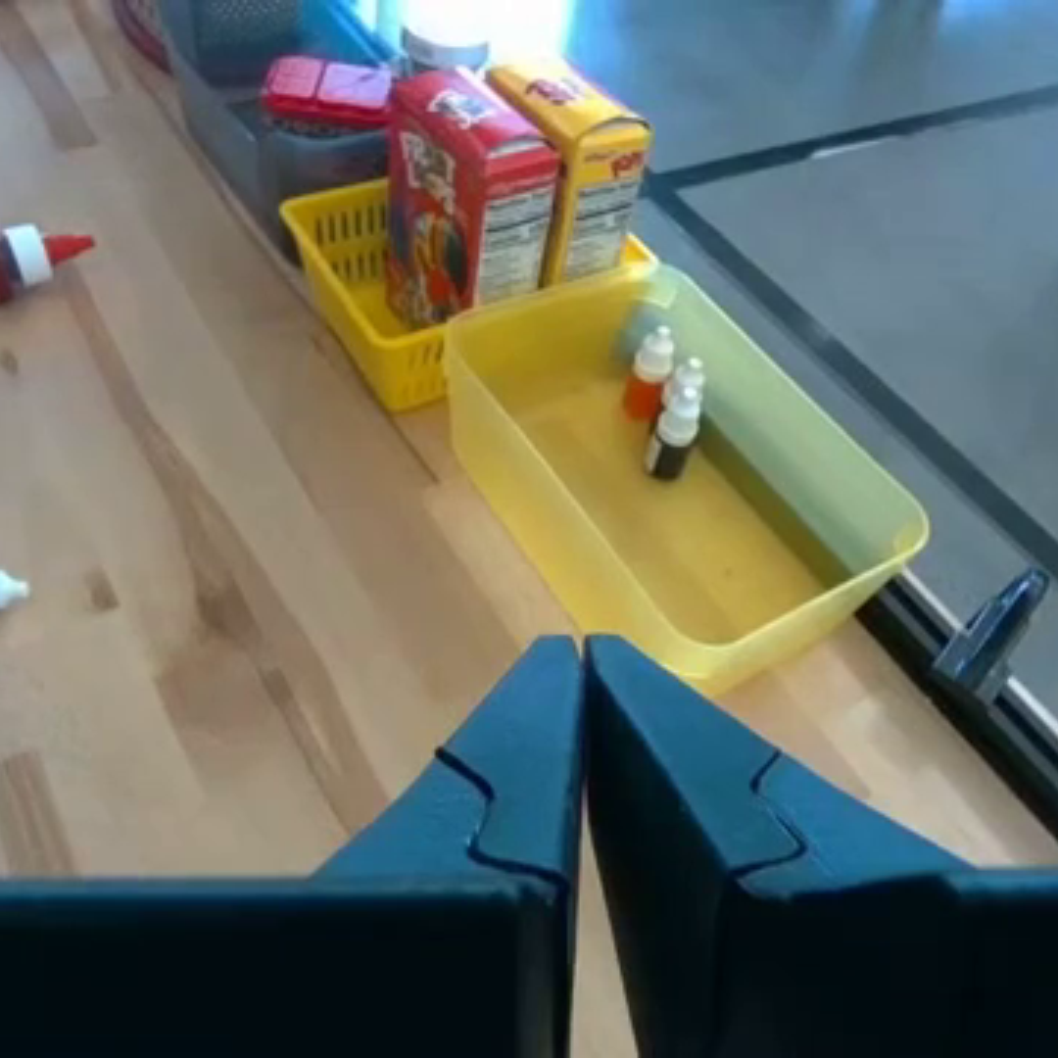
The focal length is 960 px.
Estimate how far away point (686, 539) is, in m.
0.427
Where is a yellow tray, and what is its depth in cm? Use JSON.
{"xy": [712, 562], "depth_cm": 42.1}
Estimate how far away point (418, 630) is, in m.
0.382
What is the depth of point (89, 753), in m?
0.333
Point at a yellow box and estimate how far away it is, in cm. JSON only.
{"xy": [583, 119], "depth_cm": 39.7}
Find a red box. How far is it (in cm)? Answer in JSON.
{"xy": [471, 160], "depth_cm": 38.0}
